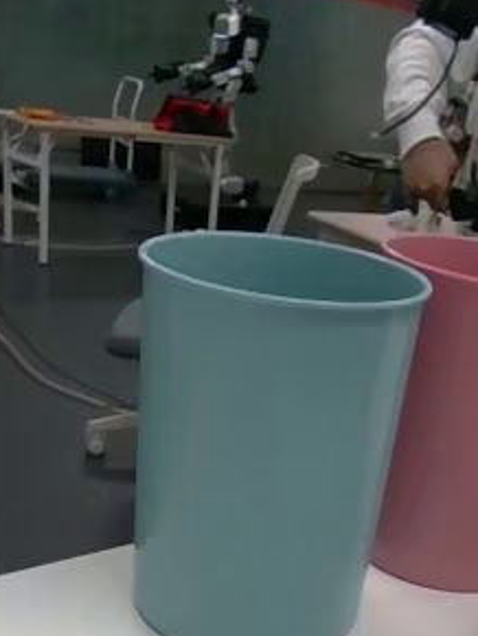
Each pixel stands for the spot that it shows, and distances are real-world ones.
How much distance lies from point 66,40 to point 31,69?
263 mm

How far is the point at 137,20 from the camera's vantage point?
551.4 centimetres

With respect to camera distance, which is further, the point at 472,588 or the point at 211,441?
the point at 472,588

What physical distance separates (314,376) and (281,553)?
96mm

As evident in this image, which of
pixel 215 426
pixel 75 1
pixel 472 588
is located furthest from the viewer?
pixel 75 1

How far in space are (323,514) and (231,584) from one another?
0.06m

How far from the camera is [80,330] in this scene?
137.42 inches

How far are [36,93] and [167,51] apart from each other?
0.84m

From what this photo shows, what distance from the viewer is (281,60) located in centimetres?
574.4

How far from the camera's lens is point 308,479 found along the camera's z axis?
39.9 centimetres

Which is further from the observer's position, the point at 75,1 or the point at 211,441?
the point at 75,1

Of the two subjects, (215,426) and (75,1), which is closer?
(215,426)

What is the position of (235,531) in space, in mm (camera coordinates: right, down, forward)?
(-2, 103, 408)

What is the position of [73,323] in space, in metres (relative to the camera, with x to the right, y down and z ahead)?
(-0.656, 0.036, 3.573)

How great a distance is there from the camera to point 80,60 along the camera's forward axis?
17.680 ft

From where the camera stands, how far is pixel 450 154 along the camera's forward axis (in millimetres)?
1292

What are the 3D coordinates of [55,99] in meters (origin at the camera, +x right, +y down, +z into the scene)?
(-1.035, -1.218, 5.351)

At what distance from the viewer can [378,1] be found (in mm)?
5940

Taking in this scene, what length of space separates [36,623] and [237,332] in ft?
0.67

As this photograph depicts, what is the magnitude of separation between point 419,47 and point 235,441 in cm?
105.9

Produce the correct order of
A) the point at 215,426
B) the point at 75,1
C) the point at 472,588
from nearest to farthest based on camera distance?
1. the point at 215,426
2. the point at 472,588
3. the point at 75,1

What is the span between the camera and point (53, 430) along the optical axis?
2.60 metres

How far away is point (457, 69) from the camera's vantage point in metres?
1.35
